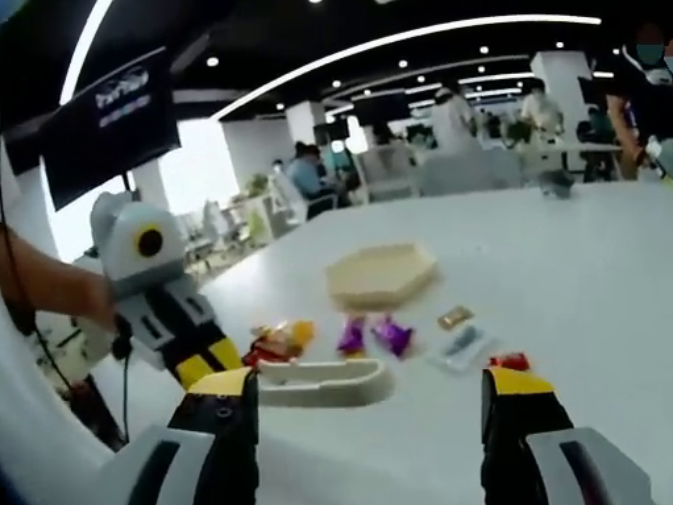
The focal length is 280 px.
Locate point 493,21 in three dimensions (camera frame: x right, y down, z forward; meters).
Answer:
(1.981, -3.116, 2.314)

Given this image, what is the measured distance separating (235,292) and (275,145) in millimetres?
6231

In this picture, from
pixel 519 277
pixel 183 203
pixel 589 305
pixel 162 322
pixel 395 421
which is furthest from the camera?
pixel 183 203

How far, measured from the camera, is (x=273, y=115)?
6181 mm

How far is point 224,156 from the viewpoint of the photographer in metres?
5.28

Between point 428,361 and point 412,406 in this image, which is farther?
point 428,361

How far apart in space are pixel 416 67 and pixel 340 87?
1752 millimetres

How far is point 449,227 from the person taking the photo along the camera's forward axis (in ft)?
2.27

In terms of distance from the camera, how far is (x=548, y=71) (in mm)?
3264

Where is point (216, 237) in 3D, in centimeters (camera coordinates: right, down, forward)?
(-157.5, -17.5, 341.5)

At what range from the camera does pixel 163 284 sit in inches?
8.16

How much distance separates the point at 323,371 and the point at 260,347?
0.27 metres

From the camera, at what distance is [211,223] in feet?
11.16

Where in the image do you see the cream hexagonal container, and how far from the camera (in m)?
(381, 274), 0.527 m

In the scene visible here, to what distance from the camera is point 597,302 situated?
24.8cm

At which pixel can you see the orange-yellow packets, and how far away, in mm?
(281, 339), 394 mm

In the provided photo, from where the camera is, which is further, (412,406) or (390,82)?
(390,82)

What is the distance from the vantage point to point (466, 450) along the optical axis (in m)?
0.17

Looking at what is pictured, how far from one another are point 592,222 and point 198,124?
6.03 m
